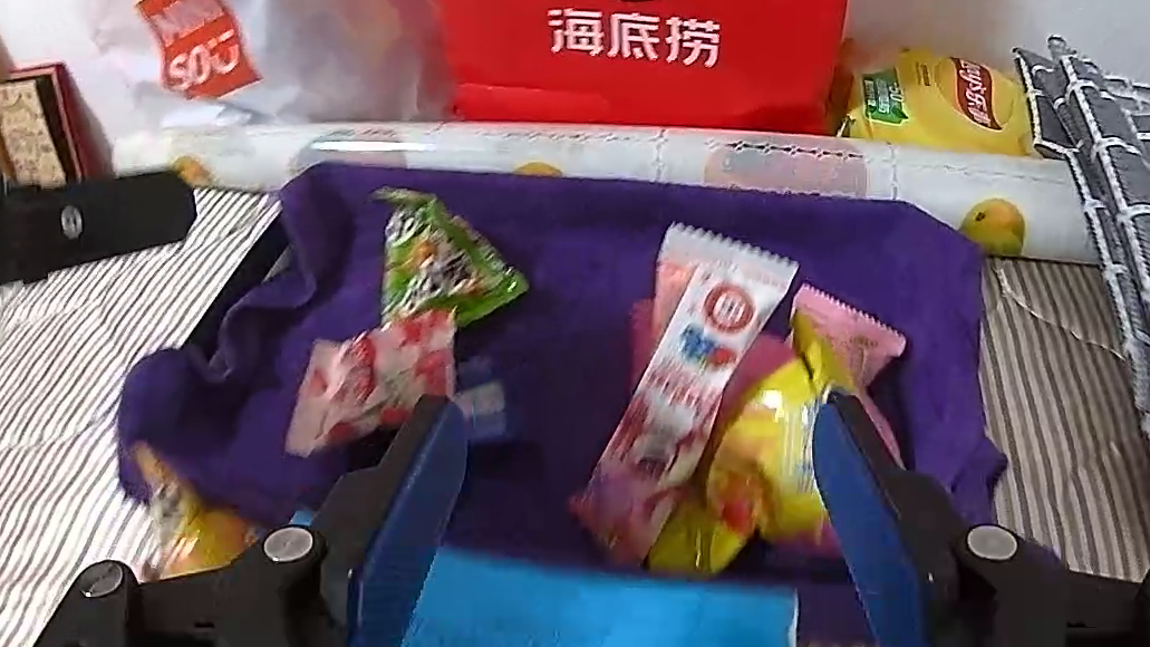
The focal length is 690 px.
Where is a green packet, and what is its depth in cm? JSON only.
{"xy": [444, 267], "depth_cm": 30.1}
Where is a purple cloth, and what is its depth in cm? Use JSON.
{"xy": [581, 227], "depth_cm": 35.4}
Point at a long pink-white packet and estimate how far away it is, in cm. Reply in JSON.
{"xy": [689, 364], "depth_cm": 19.8}
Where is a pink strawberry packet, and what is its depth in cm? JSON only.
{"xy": [365, 369], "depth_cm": 25.6}
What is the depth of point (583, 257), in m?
0.346
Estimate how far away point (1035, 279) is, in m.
0.342
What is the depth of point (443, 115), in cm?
44.8
